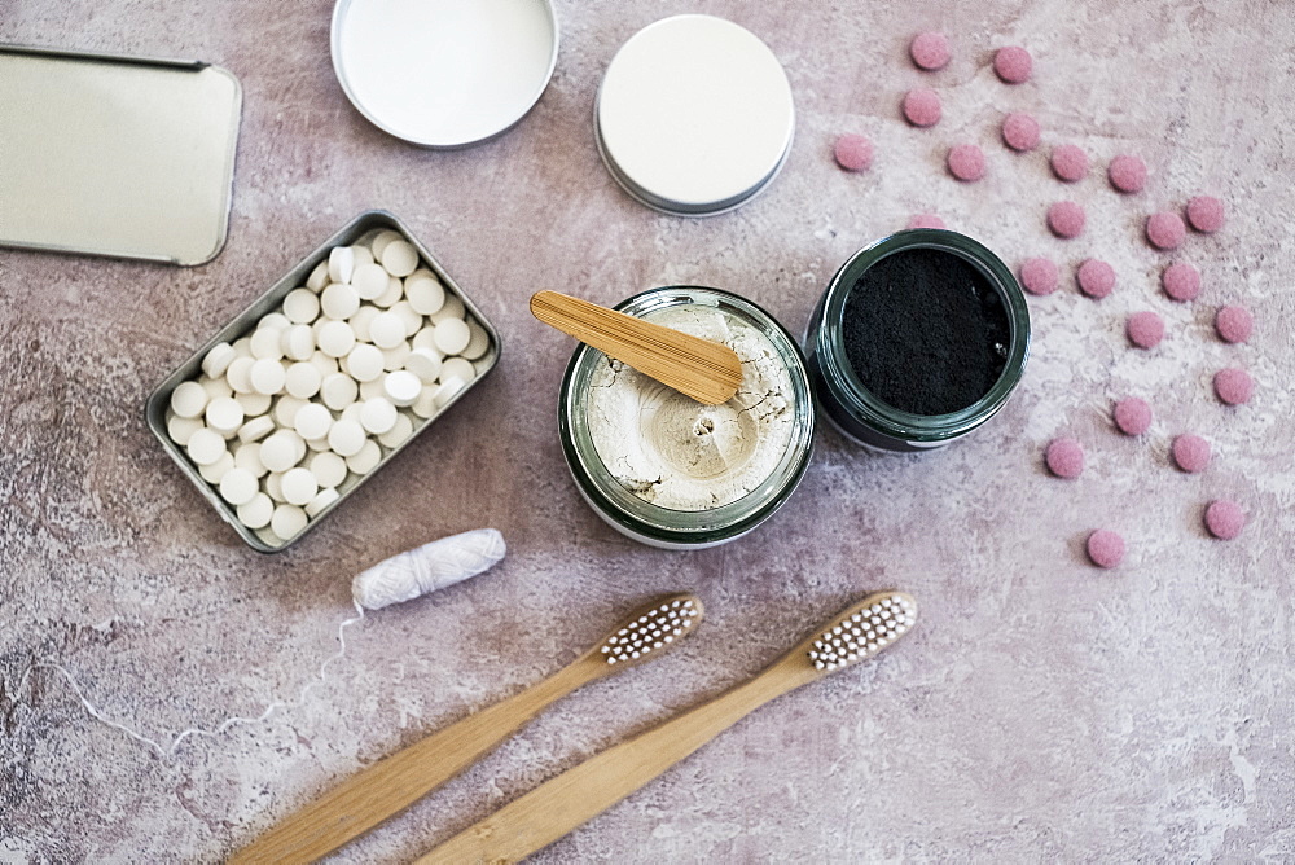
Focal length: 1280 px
Prompt: Report the depth value at the wooden spatula. (Unit: centimetres)
Response: 30.5

Prompt: Need depth of the glass jar of white powder near (x=685, y=437) from the camera. (Unit: centimetres)
Response: 31.5

Prompt: What depth does the camera see the glass jar of black powder near (x=917, y=339) at (centimetres)?
Response: 31.4

Prompt: Please compute the straight-line distance between the glass jar of white powder near (x=685, y=437) and the wooden spatula near (x=645, y=346). (Unit: centimetres)
Response: 2.6

